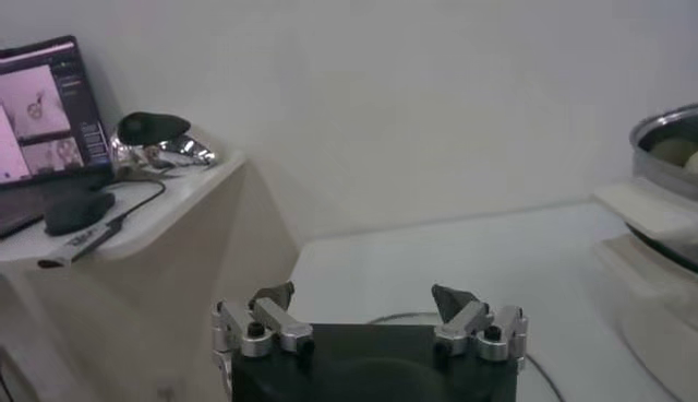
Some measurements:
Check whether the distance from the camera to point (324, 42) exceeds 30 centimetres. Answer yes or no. yes
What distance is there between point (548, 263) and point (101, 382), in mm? 1178 millimetres
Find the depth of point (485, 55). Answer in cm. 58.2 centimetres
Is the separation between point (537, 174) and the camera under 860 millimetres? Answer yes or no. yes
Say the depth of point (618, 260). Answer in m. 0.316 metres
